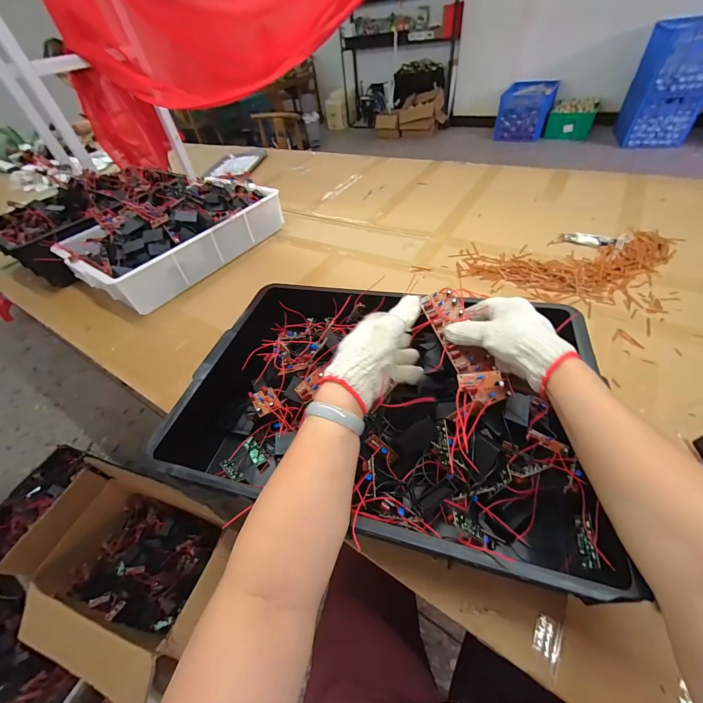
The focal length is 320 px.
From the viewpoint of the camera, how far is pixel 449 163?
3.777ft

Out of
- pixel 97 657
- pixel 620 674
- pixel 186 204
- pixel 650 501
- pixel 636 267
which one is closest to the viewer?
pixel 650 501

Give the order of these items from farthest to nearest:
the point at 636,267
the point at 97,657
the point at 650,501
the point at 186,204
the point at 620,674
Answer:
1. the point at 97,657
2. the point at 186,204
3. the point at 636,267
4. the point at 620,674
5. the point at 650,501

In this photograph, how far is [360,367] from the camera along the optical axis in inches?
11.89

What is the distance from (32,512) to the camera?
3.511ft

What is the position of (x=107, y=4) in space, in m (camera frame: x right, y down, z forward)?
(-0.742, -1.058, 0.964)

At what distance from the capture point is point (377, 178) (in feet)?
3.735

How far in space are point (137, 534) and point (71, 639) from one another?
26.2cm

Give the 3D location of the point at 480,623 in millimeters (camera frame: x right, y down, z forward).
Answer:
(126, 266, 309)

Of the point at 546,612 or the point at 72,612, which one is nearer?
the point at 546,612

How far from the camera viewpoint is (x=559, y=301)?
1.972 feet

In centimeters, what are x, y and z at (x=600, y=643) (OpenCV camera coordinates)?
(23.0, 27.0, 29.2)

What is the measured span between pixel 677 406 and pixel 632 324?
168 mm

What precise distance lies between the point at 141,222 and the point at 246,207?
25.6 cm

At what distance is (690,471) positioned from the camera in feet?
0.703

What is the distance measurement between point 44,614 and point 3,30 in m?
1.539

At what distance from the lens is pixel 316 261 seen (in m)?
0.802

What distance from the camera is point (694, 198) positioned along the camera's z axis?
0.800 m

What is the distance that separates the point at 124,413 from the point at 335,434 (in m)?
1.703

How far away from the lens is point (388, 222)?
35.95 inches

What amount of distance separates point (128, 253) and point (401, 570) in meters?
0.840

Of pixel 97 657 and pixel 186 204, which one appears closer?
pixel 186 204
